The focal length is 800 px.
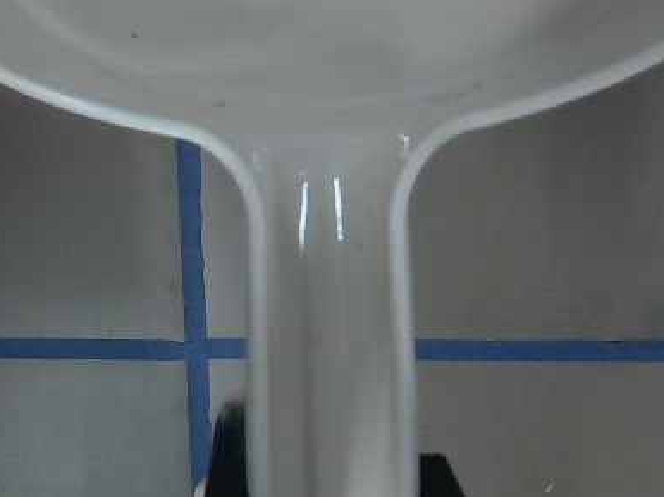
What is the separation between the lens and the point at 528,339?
0.349 metres

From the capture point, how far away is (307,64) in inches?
8.36

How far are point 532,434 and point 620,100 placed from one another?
0.484ft

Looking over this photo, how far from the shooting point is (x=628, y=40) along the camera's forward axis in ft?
0.588

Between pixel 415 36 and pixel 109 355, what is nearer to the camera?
pixel 415 36

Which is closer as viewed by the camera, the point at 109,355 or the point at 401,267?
the point at 401,267

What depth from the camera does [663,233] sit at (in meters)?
0.337

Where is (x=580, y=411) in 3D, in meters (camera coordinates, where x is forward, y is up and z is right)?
(0.359, -0.071, 0.107)

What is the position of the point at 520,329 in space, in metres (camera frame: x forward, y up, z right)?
(0.348, -0.034, 0.079)

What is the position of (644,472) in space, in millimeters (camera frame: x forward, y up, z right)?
(368, -98, 137)

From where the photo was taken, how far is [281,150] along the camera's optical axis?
153mm

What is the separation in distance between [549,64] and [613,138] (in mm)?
143

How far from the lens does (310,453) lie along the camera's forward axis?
14.5 centimetres

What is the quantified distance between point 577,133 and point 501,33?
127mm

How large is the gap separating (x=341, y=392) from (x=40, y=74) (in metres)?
0.091

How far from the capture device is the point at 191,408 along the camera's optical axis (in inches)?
14.04

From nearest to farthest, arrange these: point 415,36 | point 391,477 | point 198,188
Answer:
1. point 391,477
2. point 415,36
3. point 198,188

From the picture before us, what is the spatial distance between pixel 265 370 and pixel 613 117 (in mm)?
228

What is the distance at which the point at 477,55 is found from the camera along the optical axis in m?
0.210

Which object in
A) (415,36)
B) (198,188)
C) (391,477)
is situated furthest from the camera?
(198,188)

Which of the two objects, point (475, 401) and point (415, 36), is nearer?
point (415, 36)

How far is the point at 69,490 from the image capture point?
36.8cm

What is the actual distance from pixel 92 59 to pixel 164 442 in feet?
0.690
